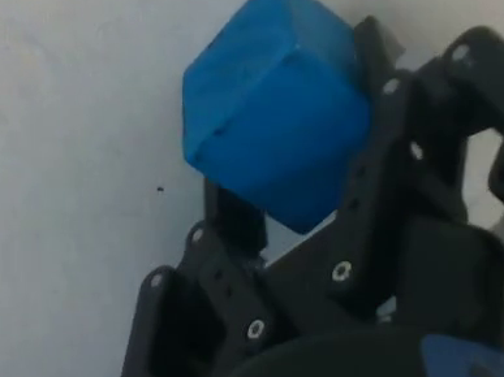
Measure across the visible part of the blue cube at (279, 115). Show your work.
True span ≈ 6.5 cm
Edge pixels: (222, 186), (350, 29)
Apparent span = √((350 − 222)² + (186 − 29)²) = 203 px
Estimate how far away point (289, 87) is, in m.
0.217
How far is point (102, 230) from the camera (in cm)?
31.2
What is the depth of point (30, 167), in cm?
29.1
